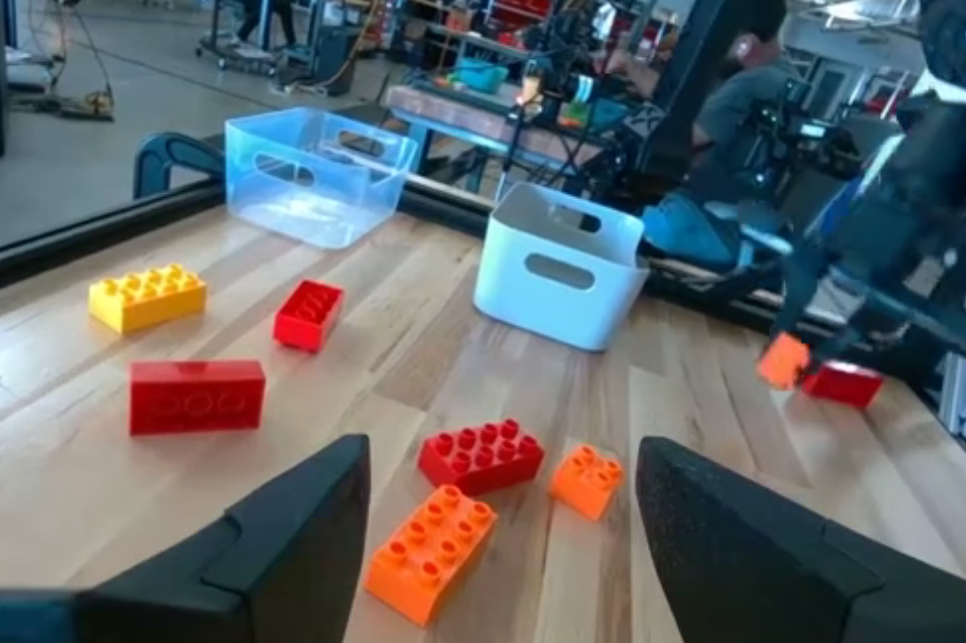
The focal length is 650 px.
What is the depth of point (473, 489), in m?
0.339
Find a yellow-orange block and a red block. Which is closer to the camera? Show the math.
Yellow-orange block: pixel (149, 298), depth ≈ 39.5 cm
Red block: pixel (189, 393), depth ≈ 31.8 cm
Compare the depths: 31.8 < 39.5
Closer: red block
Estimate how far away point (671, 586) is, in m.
0.095
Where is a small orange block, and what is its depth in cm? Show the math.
Location: (592, 477)
Opposite edges: (560, 465), (611, 495)
Span in pixels = √((611 − 560)² + (495 − 465)²) = 59 px
True span ≈ 3.1 cm
Depth = focal length × true span ÷ span in pixels = 650 × 3.1 ÷ 59 = 34.2 cm
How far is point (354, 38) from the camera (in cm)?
472.2
